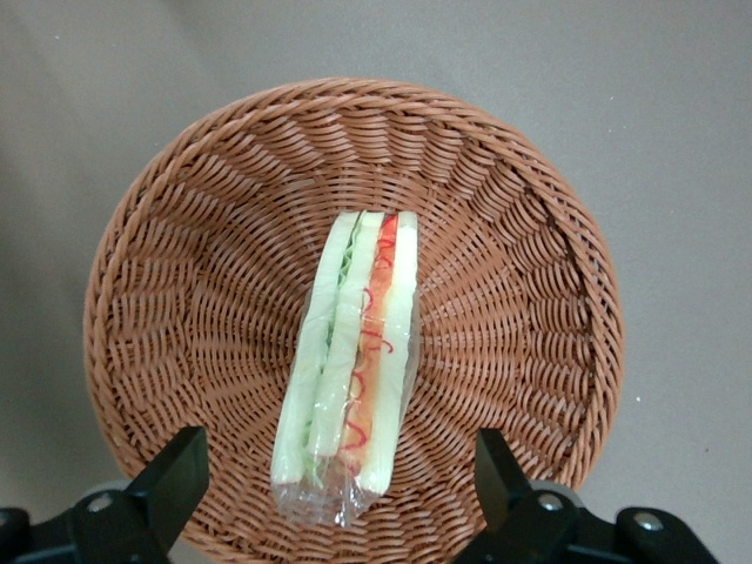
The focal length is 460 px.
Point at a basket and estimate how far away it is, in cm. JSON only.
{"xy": [213, 243], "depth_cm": 28.3}
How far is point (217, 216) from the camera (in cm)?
27.4
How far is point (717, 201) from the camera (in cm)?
28.4
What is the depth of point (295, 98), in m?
0.229
